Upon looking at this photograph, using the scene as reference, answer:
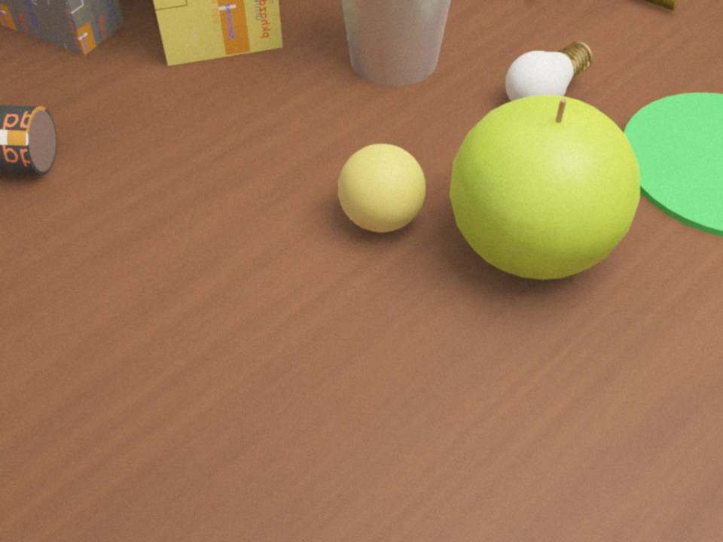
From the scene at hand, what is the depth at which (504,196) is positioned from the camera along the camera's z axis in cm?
30.8

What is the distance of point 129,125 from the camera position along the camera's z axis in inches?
16.63

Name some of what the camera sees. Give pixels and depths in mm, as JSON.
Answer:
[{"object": "ball", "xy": [381, 187], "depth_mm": 343}]

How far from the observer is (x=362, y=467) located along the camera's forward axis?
0.973 feet

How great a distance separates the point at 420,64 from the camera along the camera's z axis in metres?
0.435

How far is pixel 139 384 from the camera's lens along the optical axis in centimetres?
32.0

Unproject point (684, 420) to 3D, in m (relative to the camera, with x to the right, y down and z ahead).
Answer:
(0.125, 0.058, 0.309)

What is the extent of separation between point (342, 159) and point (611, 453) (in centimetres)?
19.3

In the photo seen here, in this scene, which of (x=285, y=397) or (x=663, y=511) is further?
(x=285, y=397)

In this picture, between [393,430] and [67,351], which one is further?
[67,351]

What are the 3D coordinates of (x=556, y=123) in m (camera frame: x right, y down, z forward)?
(0.076, -0.057, 0.311)

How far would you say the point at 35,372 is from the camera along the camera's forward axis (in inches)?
12.74

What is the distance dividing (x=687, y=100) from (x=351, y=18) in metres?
0.186

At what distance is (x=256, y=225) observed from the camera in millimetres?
376

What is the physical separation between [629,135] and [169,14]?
0.253 metres

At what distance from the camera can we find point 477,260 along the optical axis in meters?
0.362

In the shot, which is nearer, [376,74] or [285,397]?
[285,397]

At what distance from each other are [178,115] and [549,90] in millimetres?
195
